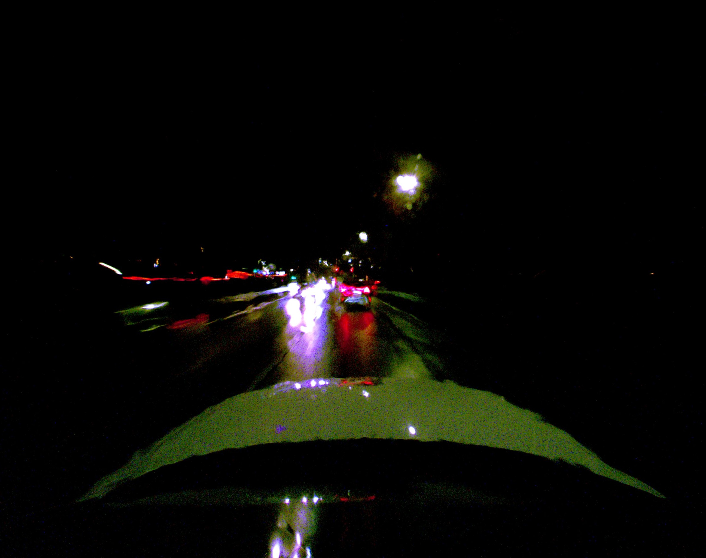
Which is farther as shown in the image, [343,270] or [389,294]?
[343,270]

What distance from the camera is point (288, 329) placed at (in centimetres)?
810

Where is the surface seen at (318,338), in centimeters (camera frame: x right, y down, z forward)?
(-104, 158, 692)

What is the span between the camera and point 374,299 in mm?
13413

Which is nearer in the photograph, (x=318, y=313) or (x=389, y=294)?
(x=318, y=313)

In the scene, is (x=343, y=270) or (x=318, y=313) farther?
(x=343, y=270)

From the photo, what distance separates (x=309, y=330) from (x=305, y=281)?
13743 millimetres

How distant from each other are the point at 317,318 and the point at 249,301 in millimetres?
8915

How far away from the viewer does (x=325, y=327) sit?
8.22 m

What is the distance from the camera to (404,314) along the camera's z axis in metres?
10.9

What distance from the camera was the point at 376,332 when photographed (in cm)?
739

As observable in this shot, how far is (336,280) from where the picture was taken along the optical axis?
111ft

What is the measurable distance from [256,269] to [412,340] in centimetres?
4040

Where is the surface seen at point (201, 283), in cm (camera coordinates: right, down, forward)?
(-1069, 43, 1810)

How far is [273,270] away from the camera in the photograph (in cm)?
2547

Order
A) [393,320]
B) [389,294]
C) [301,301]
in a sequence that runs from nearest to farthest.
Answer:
[393,320] < [301,301] < [389,294]

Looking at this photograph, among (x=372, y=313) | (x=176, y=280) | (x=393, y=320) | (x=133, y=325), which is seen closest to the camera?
(x=133, y=325)

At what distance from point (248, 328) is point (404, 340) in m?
4.81

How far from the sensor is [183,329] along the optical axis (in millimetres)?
4196

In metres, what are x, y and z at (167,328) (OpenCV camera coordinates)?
(-2.80, 0.74, 3.89)

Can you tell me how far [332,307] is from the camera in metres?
13.2

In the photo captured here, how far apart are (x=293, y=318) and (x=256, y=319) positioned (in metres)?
1.39

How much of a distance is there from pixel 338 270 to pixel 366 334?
26.8 meters
